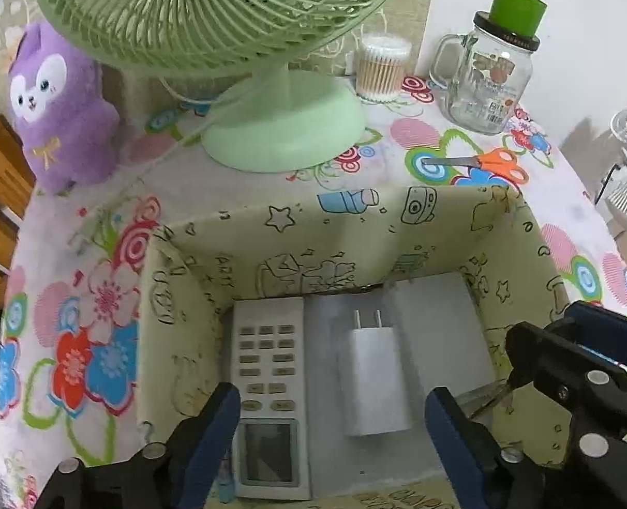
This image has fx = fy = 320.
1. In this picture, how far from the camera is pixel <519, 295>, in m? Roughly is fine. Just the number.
0.14
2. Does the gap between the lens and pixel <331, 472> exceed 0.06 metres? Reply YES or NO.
YES.
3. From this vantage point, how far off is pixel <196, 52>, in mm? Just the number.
148
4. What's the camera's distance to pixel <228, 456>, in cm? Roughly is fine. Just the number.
15
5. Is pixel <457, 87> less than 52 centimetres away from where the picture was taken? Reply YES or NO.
YES.
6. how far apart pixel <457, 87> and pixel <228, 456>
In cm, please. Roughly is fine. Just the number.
39
